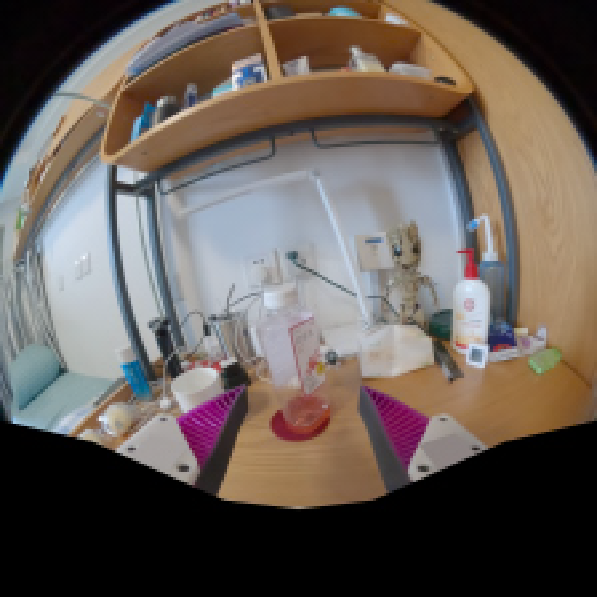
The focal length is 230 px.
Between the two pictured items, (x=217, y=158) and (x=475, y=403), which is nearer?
(x=475, y=403)

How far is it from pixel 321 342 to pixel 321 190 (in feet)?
1.103

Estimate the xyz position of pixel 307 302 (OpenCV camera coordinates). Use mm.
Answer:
(21, 11, 574)

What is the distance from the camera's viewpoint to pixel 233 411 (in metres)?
0.115

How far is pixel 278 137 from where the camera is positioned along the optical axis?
39.3 centimetres

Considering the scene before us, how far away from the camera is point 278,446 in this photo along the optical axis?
25.8cm

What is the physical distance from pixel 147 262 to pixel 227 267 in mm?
257

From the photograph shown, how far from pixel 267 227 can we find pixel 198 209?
0.175 metres

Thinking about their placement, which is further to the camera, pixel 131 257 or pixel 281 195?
pixel 131 257

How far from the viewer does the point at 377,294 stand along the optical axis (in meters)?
0.545

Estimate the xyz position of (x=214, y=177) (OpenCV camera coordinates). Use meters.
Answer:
(-0.223, -0.317, 0.525)

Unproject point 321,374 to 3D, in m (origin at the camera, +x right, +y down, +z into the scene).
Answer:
(0.028, 0.097, 0.283)

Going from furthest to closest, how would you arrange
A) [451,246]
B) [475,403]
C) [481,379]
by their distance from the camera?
[451,246] → [481,379] → [475,403]

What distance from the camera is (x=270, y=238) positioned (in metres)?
0.550

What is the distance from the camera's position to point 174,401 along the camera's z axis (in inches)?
14.72

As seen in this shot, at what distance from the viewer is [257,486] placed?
7.59 inches

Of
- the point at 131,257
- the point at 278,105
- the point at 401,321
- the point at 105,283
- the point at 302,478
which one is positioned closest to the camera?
the point at 302,478

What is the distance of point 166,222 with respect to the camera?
561 millimetres

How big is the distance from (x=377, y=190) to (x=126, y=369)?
0.681 meters

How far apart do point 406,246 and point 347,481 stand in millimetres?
374

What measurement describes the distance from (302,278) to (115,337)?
0.759m

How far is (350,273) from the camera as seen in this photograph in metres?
0.499

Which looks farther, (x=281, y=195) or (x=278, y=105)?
(x=281, y=195)
